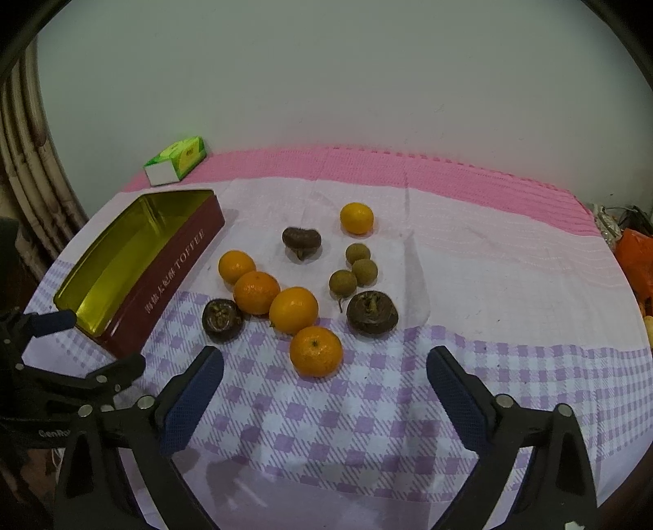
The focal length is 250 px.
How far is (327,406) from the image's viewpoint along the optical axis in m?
0.167

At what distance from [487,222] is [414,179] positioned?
5.58 inches

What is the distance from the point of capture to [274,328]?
21.2cm

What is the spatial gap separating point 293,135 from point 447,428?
1.780 feet

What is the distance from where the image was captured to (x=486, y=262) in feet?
0.831

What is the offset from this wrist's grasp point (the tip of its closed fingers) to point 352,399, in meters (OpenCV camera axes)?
(0.019, 0.054, 0.041)

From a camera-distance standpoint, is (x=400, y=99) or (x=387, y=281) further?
(x=400, y=99)

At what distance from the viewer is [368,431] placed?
15.3cm

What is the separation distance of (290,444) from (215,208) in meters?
0.282

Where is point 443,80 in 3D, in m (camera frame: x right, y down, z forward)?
(0.215, -0.359, 0.316)

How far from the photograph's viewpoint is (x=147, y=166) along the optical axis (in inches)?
16.31

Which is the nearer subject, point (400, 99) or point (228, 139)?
point (400, 99)

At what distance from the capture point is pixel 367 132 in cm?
43.6

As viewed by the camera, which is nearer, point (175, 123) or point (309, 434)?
point (309, 434)

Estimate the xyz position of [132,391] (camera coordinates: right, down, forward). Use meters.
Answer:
(-0.180, 0.107, 0.165)

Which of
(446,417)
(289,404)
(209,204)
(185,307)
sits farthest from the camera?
(209,204)

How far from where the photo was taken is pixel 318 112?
0.422 m

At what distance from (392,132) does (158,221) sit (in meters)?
0.460

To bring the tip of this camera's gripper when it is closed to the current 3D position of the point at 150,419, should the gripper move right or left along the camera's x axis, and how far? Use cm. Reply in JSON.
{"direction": "left", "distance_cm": 5.5}

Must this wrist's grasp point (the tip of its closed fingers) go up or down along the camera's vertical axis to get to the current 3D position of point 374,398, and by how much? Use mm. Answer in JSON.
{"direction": "down", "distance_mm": 54}

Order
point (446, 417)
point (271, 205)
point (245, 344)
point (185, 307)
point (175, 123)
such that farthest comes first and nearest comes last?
point (175, 123) → point (271, 205) → point (185, 307) → point (245, 344) → point (446, 417)

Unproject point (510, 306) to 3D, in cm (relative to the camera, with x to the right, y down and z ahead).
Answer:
(19.6, 3.1, 21.2)

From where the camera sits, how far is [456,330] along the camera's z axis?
202 mm

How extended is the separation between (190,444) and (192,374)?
0.127m

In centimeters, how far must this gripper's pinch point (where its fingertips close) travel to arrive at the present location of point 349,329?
8.3

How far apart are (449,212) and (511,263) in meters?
0.116

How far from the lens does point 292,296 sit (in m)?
0.196
